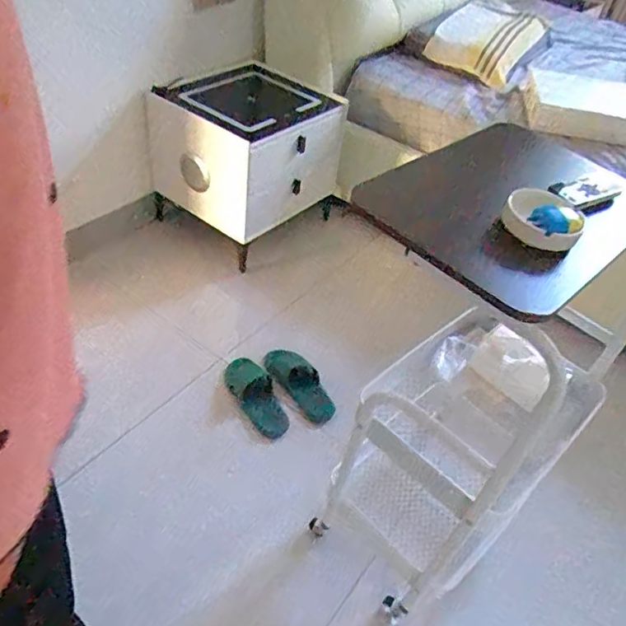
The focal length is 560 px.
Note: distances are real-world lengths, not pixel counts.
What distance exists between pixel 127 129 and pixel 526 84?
4.371 feet

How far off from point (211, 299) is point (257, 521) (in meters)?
0.844

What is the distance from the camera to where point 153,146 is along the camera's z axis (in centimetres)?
166.7

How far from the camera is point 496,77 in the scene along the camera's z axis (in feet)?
6.231

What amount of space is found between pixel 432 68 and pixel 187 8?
2.638ft

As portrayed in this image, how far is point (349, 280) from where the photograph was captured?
183.6cm

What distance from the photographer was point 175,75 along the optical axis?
1.616 m

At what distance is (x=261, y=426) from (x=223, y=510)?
0.757 feet

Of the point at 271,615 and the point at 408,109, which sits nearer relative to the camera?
the point at 271,615

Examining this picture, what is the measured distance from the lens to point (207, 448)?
1.379m

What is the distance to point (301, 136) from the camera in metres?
1.630

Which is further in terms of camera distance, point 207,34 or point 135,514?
point 207,34

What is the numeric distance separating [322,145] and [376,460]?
103.4 cm

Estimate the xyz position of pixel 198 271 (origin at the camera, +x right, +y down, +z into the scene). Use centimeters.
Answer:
(-38.7, -14.0, 189.0)

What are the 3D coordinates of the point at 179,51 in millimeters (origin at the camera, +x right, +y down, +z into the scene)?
(-380, -748, 1605)

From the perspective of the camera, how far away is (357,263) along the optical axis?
72.51 inches

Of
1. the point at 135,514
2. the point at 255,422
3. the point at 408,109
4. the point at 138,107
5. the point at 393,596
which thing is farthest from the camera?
the point at 408,109

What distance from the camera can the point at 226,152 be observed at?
1530 mm

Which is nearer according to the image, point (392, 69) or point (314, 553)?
point (314, 553)

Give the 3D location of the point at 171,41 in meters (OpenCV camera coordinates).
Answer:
(-0.398, -0.765, 1.582)

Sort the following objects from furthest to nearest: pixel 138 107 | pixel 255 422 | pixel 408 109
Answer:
pixel 408 109 → pixel 138 107 → pixel 255 422

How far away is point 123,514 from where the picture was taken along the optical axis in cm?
124.3

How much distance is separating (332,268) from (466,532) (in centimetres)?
97.9
